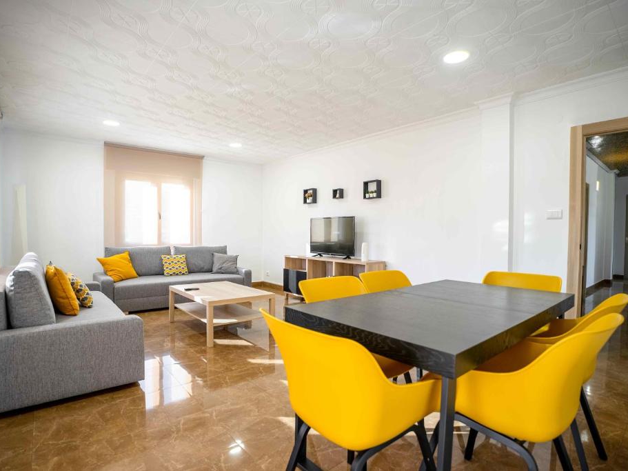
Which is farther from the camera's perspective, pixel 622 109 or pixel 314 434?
pixel 622 109

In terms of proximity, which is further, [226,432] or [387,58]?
[387,58]

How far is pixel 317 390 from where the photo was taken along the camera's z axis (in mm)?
1148

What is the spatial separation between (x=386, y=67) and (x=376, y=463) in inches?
110

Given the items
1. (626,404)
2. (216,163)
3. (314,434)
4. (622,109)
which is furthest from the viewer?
(216,163)

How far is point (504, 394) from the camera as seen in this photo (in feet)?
4.00

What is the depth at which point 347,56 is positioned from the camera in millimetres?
2772

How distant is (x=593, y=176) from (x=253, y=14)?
690 cm

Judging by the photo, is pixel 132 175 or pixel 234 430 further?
pixel 132 175

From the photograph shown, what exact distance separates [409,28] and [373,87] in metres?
0.99

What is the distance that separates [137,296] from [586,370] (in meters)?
4.69

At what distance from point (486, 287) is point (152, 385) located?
2.42 metres

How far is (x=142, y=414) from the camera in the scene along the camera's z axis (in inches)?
84.1

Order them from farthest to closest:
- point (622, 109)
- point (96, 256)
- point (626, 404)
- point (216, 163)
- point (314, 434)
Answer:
1. point (216, 163)
2. point (96, 256)
3. point (622, 109)
4. point (626, 404)
5. point (314, 434)

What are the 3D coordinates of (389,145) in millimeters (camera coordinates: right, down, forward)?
(1038, -1243, 4979)

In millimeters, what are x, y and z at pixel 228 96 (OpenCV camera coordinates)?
(-869, -1410, 3579)

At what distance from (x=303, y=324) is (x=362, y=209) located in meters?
3.95

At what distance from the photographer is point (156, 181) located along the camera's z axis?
5.95 meters

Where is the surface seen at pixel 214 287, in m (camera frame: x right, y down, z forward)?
(-1.21, 0.62, 4.26)

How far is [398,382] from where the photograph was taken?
2621 millimetres

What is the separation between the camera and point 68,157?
518 centimetres

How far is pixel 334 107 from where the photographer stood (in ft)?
12.9

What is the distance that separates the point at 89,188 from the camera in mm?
5343
